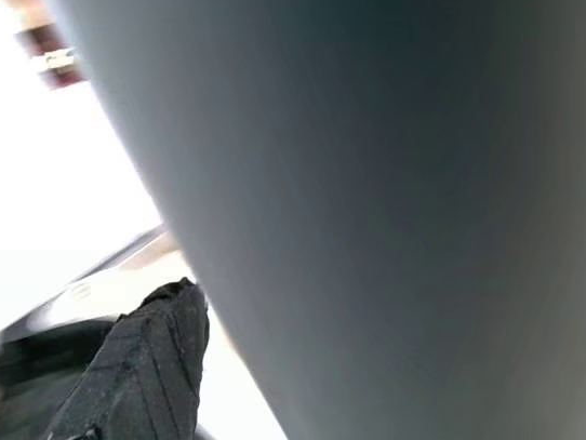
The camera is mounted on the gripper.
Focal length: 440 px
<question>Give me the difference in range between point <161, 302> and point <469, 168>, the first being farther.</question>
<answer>44 millimetres</answer>
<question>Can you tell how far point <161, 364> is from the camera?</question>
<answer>76 millimetres</answer>
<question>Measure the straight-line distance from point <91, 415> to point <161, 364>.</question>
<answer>17 millimetres</answer>
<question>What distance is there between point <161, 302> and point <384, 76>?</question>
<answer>66 millimetres</answer>
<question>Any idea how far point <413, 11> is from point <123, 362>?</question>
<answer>63 millimetres</answer>
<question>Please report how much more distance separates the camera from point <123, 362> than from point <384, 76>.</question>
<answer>26 millimetres</answer>
